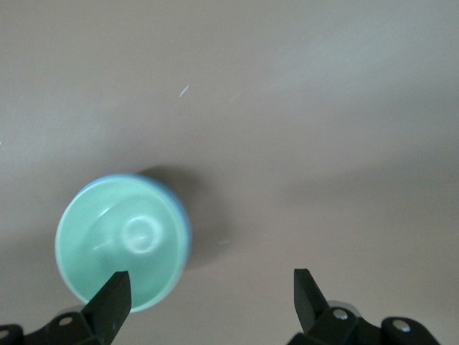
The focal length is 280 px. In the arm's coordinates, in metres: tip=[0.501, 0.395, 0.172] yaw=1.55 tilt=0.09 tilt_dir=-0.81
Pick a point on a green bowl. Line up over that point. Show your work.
Green bowl: at (125, 223)
Spot straight below the gripper: (230, 198)
Error right in the image ≈ -0.108 m
Error up in the image ≈ -0.013 m
Image right, in the arm's axes = (cos(yaw), sin(yaw)) = (cos(1.55), sin(1.55)) = (0.021, 1.000)
Image up, in the arm's axes = (-sin(yaw), cos(yaw)) = (-1.000, 0.021)
Move = error right × image right + error up × image up = -0.108 × (0.021, 1.000) + (-0.013) × (-1.000, 0.021) = (0.011, -0.108) m
New position = tip + move = (0.501, 0.395) + (0.011, -0.108) = (0.512, 0.287) m
Distance to move = √(0.011² + (-0.108)²) = 0.109 m
Lined up already (within 0.02 m)? 0.109 ≥ 0.02, so no
